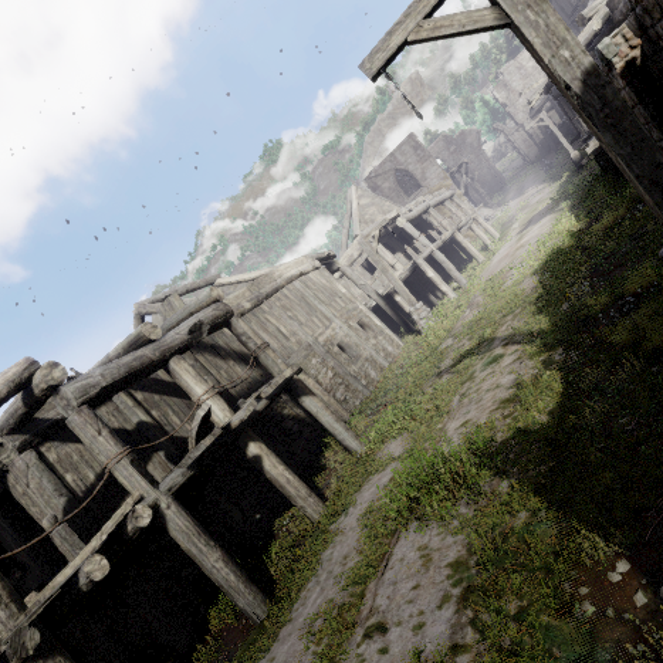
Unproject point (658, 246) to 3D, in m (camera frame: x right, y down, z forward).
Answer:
(5.98, -1.51, 8.76)

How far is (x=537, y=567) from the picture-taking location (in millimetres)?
3783

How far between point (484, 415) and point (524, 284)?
716 cm

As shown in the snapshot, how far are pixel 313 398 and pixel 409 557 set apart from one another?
5.87 meters

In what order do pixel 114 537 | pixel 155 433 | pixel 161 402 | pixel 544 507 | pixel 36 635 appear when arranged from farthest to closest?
pixel 161 402
pixel 155 433
pixel 114 537
pixel 36 635
pixel 544 507

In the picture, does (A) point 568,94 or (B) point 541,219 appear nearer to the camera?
(A) point 568,94

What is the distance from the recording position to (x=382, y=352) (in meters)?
18.9

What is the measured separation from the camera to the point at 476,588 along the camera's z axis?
3964 mm

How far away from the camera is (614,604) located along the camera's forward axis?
3.16 m

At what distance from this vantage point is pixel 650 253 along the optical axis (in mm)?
8796

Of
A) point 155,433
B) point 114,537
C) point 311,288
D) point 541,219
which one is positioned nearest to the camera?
point 114,537

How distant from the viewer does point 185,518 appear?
22.3 ft

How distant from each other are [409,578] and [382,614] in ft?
1.54

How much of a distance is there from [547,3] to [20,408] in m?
9.02

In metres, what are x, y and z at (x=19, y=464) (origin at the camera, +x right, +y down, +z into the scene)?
(-5.78, 2.49, 7.99)

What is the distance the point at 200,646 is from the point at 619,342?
8.02 metres

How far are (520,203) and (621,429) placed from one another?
37.8 m

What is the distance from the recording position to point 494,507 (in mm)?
4732

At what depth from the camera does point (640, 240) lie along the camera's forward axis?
988 centimetres

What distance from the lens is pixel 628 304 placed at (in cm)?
750

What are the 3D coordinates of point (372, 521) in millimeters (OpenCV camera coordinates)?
(591, 2778, 6395)

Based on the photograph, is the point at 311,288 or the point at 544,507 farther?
the point at 311,288

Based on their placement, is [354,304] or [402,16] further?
[354,304]
